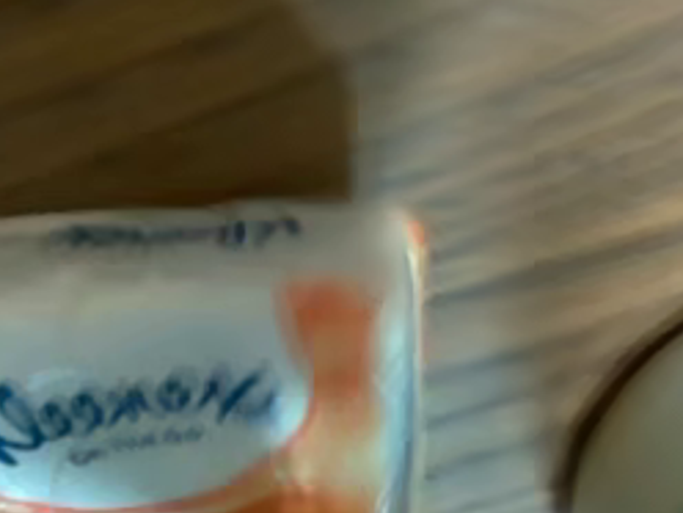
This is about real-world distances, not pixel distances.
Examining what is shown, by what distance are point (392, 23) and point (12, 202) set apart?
4.5 cm

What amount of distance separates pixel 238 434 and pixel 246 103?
36mm

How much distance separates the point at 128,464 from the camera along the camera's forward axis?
8.2 centimetres

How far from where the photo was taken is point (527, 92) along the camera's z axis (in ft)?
0.339

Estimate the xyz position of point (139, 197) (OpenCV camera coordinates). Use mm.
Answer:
(-22, -6, 99)

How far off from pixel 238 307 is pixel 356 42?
33mm

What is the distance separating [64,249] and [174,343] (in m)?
0.017

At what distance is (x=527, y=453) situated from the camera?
0.425 ft

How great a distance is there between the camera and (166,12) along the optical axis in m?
0.091

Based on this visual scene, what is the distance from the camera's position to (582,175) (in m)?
0.110

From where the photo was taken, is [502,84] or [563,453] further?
[563,453]

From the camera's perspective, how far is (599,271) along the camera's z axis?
11.7cm

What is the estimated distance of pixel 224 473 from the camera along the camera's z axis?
83mm

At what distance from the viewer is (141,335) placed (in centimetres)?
8.1

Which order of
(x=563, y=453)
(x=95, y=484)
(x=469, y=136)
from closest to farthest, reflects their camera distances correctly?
(x=95, y=484) → (x=469, y=136) → (x=563, y=453)

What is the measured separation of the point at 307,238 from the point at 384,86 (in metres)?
0.021

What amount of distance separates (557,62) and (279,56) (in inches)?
1.27

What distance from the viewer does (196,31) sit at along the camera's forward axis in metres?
0.092

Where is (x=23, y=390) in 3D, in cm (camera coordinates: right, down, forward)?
(-2.8, 1.2, 8.0)

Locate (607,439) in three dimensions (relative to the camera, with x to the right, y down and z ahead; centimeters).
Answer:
(3.8, 2.6, 12.6)

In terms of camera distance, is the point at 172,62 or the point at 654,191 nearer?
the point at 172,62

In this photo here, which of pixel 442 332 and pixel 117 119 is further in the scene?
pixel 442 332

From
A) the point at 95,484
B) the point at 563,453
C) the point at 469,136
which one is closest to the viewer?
the point at 95,484
